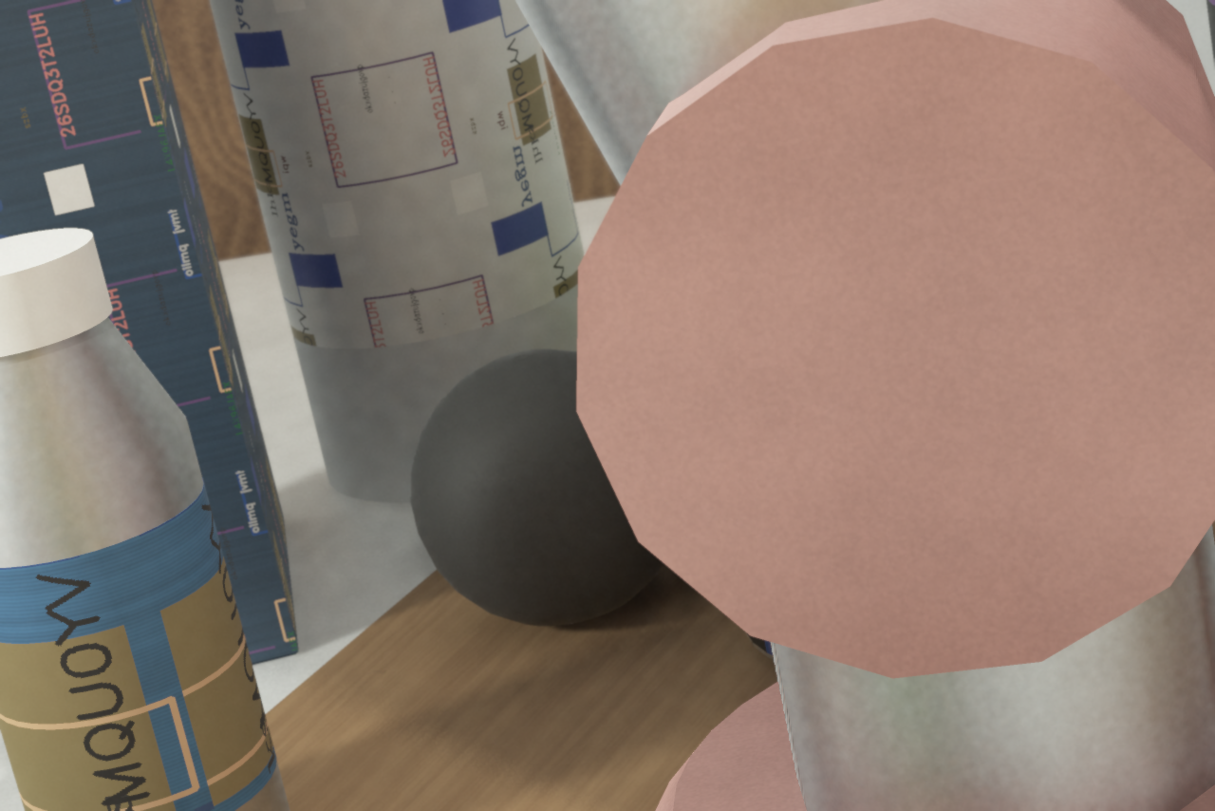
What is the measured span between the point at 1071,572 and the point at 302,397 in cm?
44.5

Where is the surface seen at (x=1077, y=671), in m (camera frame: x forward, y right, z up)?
(0.315, 0.059, -0.034)

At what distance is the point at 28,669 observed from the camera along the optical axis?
1.363 feet

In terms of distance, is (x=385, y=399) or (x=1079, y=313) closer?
(x=1079, y=313)

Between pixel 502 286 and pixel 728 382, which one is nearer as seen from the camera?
pixel 728 382

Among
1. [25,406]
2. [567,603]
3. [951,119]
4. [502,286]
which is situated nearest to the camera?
[951,119]

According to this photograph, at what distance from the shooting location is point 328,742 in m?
0.486

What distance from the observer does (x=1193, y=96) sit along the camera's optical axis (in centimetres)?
30.5

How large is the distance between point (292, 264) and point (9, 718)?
0.202 m

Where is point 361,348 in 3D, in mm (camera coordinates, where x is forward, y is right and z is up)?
(599, -59, 14)

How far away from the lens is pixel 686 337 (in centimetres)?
29.2

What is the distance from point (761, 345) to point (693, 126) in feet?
0.088

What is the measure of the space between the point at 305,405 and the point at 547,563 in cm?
23.2

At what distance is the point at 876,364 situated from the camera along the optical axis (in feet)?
0.949

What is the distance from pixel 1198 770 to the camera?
32.9 centimetres

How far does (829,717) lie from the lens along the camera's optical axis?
0.329 meters

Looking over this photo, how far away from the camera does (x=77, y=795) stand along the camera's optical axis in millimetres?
422
